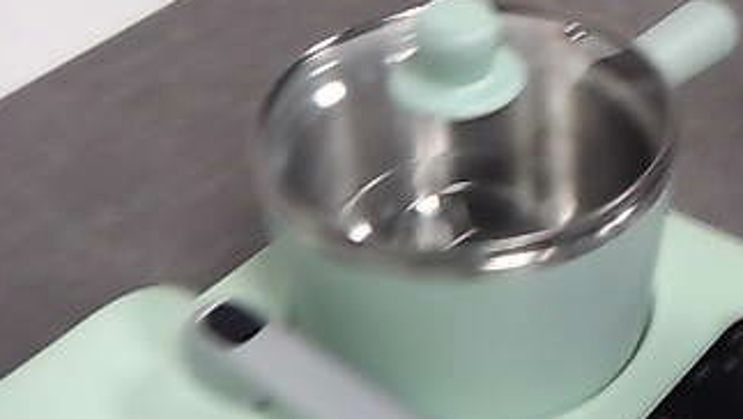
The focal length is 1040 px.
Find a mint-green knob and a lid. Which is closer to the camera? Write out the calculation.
Mint-green knob: pixel (463, 72), depth ≈ 36.7 cm
Lid: pixel (477, 169), depth ≈ 44.9 cm
Depths: 36.7 < 44.9
Closer to the camera: mint-green knob
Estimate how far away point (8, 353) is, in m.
0.535
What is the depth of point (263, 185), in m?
0.388
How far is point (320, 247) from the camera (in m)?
0.360
